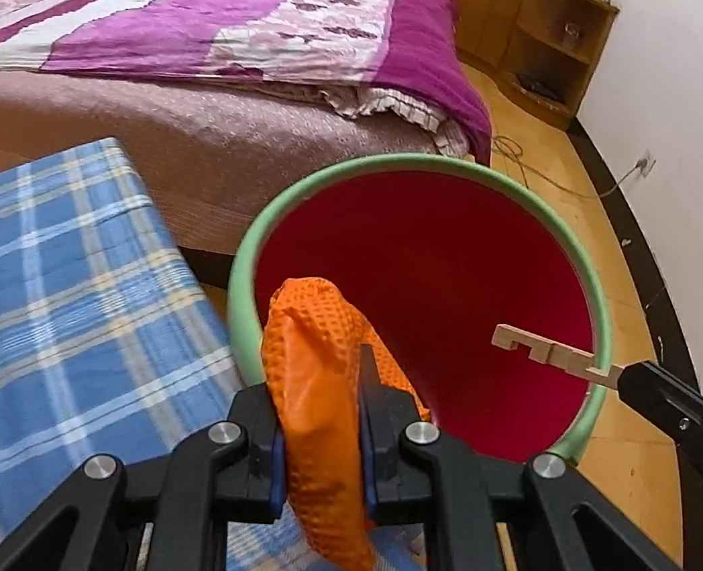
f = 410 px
depth of the surface at (20,425)
Measure in cm. A rough figure will do. Spell it out. fifteen centimetres
Figure out the depth difference between the surface at (607,213) and the closer surface at (210,212)
Measure in cm. A rough figure will do. Spell it out. eighty-four centimetres
Is the surface at (67,183) farther from the camera than the surface at (630,25), or is it the other way around? the surface at (630,25)
